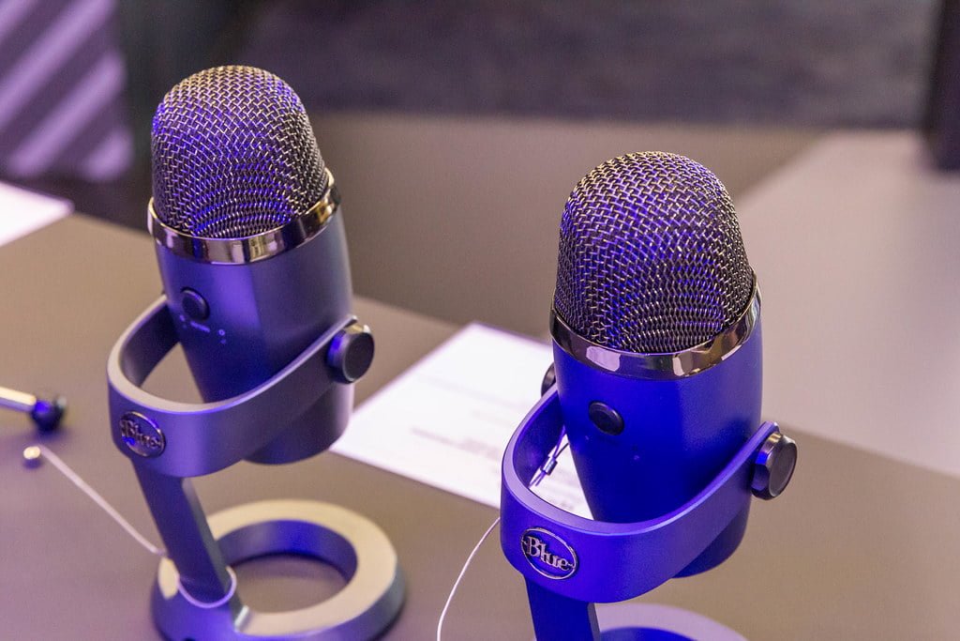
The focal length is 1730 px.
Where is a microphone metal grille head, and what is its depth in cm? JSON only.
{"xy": [650, 255], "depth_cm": 50.5}
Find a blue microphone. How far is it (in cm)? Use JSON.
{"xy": [654, 339], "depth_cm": 51.5}
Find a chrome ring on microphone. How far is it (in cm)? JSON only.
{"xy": [660, 360], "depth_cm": 51.5}
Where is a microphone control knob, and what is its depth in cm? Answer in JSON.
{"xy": [773, 466], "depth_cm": 54.1}
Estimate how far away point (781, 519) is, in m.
0.686
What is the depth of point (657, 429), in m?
0.529
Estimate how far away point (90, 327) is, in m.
0.834
